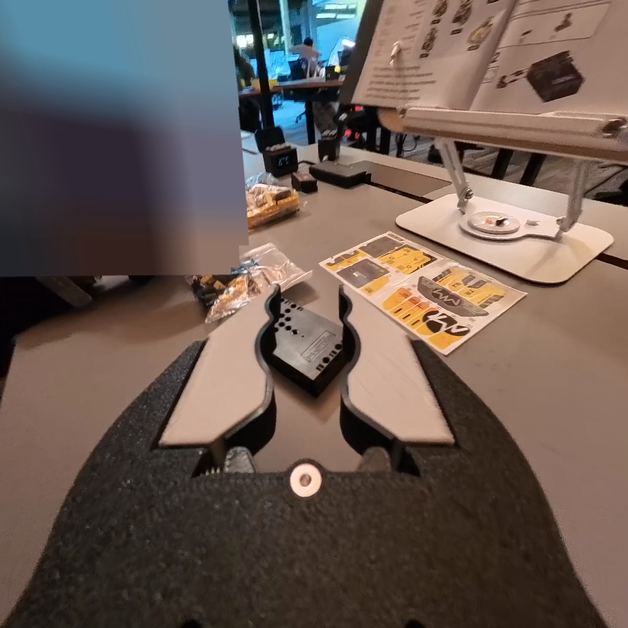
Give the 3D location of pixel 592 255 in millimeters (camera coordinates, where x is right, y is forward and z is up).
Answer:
(317, 300, 67)

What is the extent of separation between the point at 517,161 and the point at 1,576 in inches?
141.93

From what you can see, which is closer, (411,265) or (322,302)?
(322,302)

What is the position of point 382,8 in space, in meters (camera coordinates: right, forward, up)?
(0.086, 0.331, 0.383)

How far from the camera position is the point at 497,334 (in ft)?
0.777

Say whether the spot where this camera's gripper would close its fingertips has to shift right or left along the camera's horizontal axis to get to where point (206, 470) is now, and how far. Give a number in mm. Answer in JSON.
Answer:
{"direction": "left", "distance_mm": 24}

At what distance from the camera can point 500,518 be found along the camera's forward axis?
50 mm

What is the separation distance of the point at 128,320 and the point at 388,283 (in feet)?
0.976

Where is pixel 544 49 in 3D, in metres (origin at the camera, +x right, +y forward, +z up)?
(0.183, 0.210, 0.210)

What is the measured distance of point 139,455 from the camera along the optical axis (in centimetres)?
6.0

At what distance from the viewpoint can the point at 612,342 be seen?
8.62 inches

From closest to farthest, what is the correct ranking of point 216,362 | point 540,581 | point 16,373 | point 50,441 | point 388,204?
1. point 540,581
2. point 216,362
3. point 50,441
4. point 16,373
5. point 388,204

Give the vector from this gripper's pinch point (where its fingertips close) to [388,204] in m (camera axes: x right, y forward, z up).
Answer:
(0.131, 0.309, 0.177)

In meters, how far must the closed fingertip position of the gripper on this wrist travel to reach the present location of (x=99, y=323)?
0.283

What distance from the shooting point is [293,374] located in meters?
0.210

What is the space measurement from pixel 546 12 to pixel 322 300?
0.293m

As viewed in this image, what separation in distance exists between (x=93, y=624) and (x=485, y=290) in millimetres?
329

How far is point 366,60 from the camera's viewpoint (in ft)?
1.158

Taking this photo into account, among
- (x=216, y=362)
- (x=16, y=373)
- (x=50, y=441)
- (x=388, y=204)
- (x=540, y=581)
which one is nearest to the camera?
(x=540, y=581)

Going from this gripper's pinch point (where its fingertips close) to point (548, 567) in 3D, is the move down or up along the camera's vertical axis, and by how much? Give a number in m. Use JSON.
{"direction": "down", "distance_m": 0.057}

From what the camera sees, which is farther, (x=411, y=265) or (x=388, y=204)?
(x=388, y=204)

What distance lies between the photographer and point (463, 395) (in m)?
0.075

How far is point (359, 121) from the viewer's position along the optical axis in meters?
2.651

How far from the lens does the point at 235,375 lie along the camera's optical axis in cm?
8.1

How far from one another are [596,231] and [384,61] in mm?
344

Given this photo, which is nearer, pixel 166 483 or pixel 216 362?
pixel 166 483

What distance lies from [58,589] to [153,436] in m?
0.026
